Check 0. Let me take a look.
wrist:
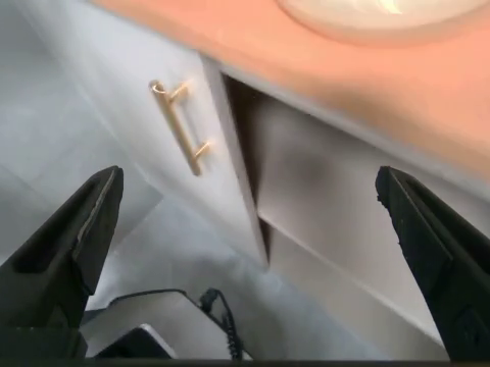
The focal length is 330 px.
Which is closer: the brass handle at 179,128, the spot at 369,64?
the spot at 369,64
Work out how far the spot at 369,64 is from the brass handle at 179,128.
approx. 9.6 in
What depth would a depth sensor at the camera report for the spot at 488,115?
approx. 6.0 in
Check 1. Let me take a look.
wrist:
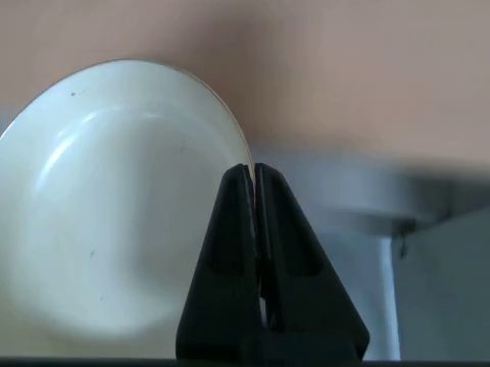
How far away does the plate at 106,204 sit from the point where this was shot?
approx. 6.7 in
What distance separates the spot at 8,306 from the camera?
approx. 6.2 in
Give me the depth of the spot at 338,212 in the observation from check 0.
approx. 20.6 in
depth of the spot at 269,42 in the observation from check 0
approx. 7.7 in
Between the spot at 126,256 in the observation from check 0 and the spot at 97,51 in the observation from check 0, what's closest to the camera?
the spot at 97,51 in the observation from check 0
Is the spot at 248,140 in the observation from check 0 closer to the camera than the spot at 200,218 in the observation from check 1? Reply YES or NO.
NO
